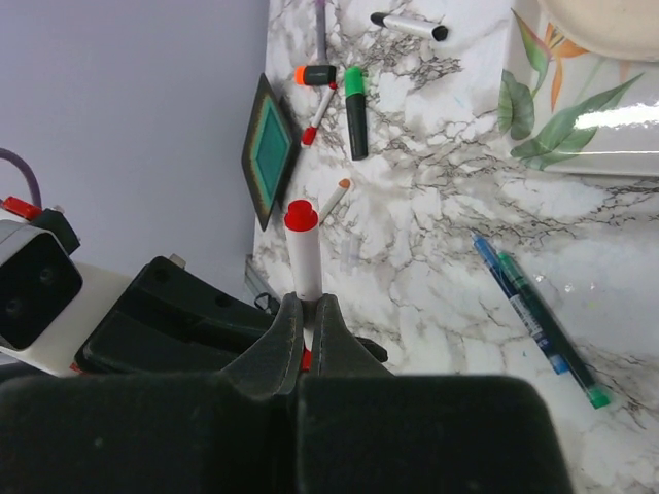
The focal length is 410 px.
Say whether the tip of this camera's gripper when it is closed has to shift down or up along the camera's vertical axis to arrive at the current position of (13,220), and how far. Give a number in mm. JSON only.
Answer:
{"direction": "up", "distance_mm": 32}

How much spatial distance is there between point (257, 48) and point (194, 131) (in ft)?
0.682

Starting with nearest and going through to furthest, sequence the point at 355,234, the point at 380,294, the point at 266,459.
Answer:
1. the point at 266,459
2. the point at 380,294
3. the point at 355,234

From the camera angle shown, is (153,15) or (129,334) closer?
(129,334)

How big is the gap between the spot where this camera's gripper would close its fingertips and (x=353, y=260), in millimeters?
357

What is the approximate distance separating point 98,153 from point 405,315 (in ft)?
2.140

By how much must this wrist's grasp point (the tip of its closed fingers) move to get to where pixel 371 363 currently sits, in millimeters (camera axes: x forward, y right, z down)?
(-66, 14, 4)

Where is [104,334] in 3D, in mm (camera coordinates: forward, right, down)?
(172, -98, 37)

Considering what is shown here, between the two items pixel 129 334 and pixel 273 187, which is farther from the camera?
pixel 273 187

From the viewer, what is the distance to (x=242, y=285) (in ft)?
3.135

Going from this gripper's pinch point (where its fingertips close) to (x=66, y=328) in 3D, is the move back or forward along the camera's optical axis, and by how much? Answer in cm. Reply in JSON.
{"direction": "forward", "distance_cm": 3.2}

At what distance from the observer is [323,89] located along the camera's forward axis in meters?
0.562

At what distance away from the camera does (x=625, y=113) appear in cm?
22.1

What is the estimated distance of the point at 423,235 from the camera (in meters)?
0.384

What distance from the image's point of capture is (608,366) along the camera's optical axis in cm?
23.8

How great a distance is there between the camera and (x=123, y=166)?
0.767 m

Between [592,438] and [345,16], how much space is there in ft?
1.646

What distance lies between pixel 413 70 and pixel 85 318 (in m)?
0.348

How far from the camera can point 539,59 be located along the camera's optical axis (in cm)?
26.7

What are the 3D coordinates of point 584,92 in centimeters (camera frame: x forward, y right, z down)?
(24.1, 15.2, -9.5)

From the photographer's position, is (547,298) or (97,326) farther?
(547,298)

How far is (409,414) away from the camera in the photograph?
0.032 meters

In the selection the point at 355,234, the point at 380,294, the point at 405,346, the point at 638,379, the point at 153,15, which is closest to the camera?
the point at 638,379

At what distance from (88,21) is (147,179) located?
10.99 inches

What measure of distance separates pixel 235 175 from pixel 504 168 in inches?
26.12

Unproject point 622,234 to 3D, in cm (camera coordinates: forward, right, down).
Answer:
(22.9, 16.7, -0.9)

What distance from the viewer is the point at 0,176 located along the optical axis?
2.243 feet
